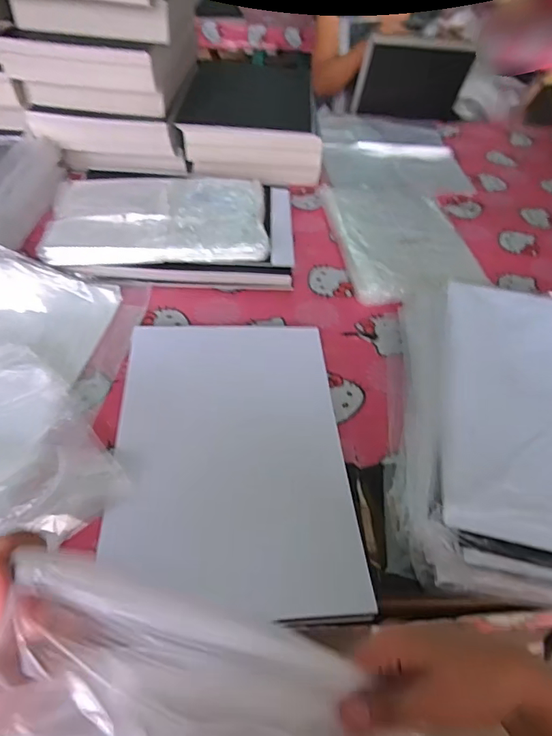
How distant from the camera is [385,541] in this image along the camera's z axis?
0.502 metres

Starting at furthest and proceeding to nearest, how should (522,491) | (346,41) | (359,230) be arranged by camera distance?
(346,41), (359,230), (522,491)

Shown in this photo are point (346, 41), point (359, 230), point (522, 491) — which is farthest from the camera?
point (346, 41)

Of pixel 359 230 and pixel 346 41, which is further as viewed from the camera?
pixel 346 41

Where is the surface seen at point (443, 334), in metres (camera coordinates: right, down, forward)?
(0.209, -0.041, 0.615)

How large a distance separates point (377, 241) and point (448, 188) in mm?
339

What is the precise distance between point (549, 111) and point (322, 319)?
2377 millimetres

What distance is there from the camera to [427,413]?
55.4cm

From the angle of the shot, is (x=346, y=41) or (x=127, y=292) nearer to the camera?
(x=127, y=292)

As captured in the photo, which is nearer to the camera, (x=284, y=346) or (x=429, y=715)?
(x=429, y=715)

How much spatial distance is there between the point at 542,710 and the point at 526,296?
20.62 inches

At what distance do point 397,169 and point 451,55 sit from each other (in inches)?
14.27

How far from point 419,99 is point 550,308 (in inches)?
35.45

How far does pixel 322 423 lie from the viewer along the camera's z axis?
0.594m

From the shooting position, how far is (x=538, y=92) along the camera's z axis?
234.4 cm

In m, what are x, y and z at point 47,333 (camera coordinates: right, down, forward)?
(-0.310, -0.047, 0.667)

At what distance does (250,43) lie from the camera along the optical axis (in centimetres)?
208.1

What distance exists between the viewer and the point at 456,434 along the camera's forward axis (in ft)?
1.696

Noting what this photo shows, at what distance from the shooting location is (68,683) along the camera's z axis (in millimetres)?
201

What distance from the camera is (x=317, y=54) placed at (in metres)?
1.520

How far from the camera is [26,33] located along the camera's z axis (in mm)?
866

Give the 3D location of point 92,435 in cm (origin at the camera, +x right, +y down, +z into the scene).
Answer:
(-20.6, 7.6, 55.3)

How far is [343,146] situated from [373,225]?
41.0cm
